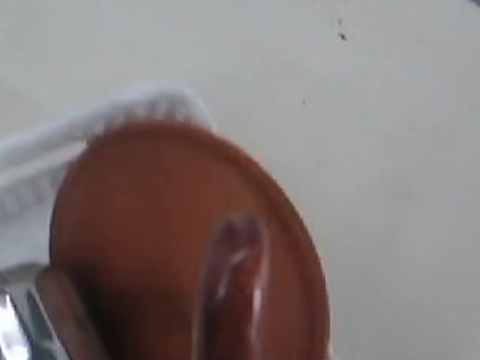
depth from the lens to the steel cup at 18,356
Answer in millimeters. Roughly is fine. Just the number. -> 295
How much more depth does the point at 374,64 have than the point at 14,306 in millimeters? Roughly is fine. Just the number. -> 129
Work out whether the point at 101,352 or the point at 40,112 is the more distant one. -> point at 40,112
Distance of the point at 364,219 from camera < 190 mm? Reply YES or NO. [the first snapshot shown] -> NO
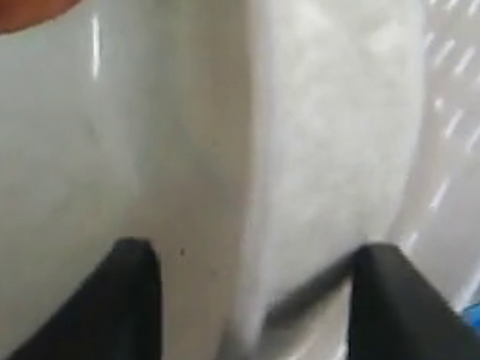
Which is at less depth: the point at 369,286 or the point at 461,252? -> point at 369,286
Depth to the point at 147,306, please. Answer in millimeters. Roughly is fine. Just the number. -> 103
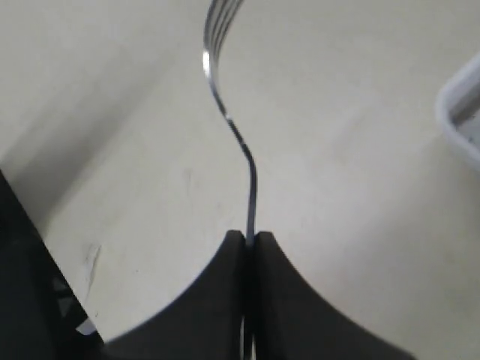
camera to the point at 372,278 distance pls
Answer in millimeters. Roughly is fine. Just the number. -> 257
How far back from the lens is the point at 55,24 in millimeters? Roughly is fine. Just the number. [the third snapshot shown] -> 389
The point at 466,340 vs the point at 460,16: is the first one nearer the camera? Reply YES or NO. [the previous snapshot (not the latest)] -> YES
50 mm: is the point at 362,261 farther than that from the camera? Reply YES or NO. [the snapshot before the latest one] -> YES
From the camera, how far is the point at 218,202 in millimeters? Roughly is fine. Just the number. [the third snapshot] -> 304
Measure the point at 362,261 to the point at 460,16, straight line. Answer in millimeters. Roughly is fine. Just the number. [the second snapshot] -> 106
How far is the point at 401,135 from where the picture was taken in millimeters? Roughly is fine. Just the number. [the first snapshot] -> 419
